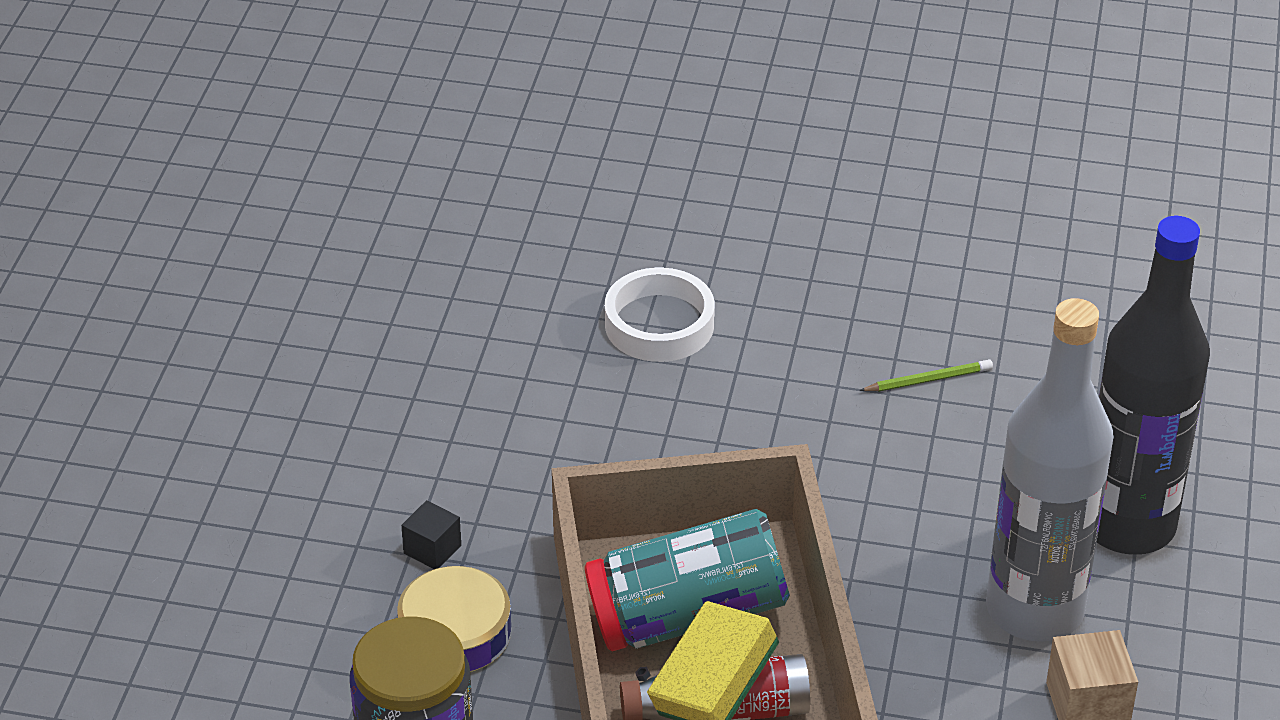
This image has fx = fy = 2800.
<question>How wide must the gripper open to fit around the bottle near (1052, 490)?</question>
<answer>roughly 7 cm</answer>
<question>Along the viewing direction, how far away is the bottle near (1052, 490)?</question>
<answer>roughly 201 cm</answer>
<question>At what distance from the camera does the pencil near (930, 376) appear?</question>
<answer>roughly 233 cm</answer>
